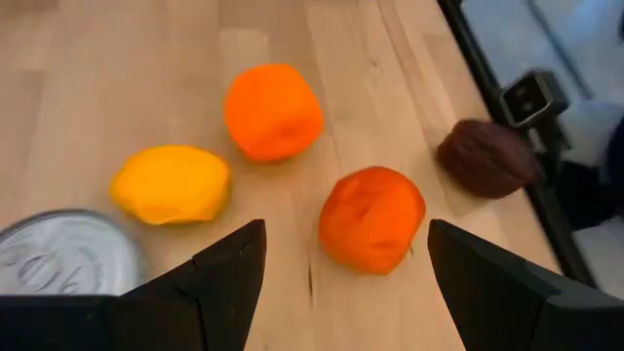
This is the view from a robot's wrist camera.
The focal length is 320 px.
> Which is nearer the gripper: the yellow fruit at (170, 181), or the can? Tell me briefly.
I'd say the yellow fruit.
